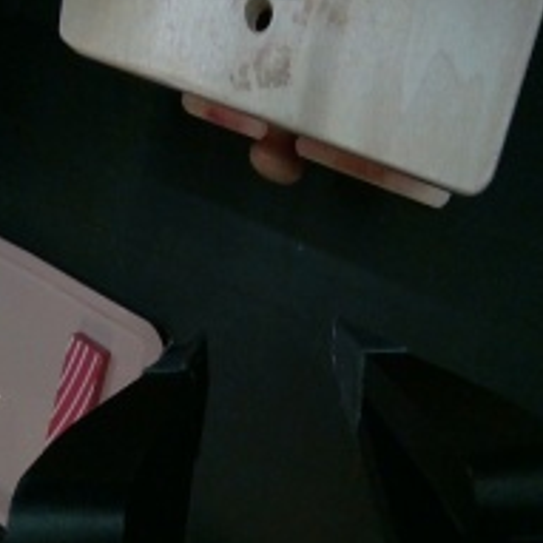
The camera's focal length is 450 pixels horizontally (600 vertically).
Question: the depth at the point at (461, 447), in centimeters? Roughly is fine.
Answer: 8 cm.

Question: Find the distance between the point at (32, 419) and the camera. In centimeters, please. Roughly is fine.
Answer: 30 cm.

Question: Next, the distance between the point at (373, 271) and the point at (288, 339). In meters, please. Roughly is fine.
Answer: 0.05 m.

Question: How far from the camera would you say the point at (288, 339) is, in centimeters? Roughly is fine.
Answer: 25 cm.

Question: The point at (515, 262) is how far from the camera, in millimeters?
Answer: 219 mm.

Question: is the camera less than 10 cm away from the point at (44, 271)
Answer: No.

